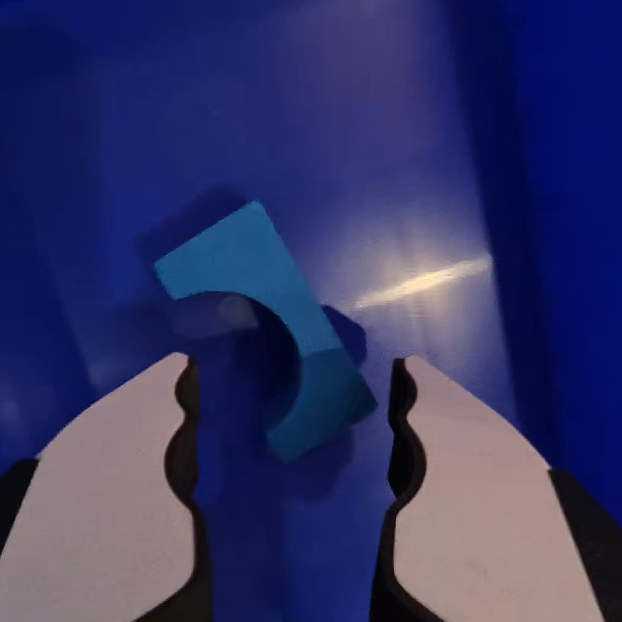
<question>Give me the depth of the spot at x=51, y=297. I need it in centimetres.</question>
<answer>around 16.0 centimeters</answer>
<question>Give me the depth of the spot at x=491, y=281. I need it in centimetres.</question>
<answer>around 17.3 centimeters</answer>
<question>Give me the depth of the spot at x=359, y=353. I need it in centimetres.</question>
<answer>around 17.2 centimeters</answer>
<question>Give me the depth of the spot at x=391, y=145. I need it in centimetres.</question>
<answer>around 16.4 centimeters</answer>
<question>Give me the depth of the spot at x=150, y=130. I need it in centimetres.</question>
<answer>around 15.7 centimeters</answer>
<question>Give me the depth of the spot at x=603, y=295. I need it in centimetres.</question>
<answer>around 14.8 centimeters</answer>
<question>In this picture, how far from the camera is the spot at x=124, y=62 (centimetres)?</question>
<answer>around 15.3 centimeters</answer>
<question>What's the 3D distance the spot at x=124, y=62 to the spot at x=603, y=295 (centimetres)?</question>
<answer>around 13.8 centimeters</answer>
